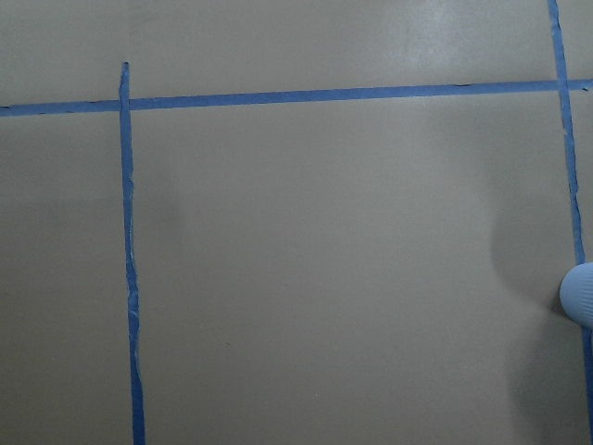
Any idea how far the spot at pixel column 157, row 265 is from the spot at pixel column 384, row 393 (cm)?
Roughly 22.7 centimeters.
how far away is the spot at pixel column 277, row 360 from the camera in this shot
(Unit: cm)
37.3 centimeters.
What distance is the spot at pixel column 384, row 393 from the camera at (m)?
It's about 0.376 meters away.
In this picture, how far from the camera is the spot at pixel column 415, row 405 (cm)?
Close to 37.6 centimeters.
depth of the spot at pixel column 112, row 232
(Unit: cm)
37.2 centimeters, roughly.
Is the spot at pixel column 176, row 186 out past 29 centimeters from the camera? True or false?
True
